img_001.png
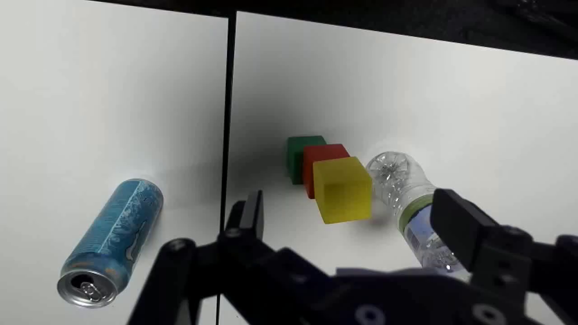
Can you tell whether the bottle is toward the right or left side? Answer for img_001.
Right
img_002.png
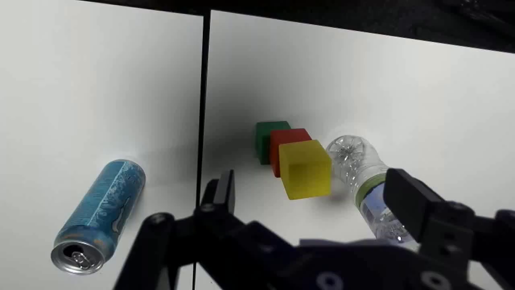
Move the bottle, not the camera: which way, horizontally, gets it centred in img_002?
Left
